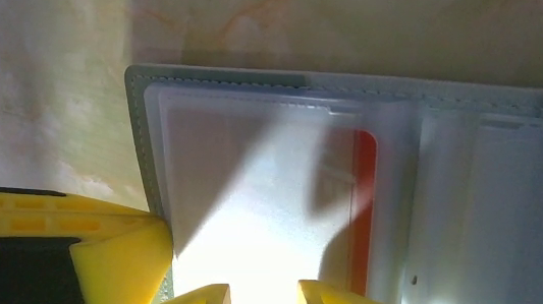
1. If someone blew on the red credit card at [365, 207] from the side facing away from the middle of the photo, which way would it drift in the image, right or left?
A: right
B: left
B
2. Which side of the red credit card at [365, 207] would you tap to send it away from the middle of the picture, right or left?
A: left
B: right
A
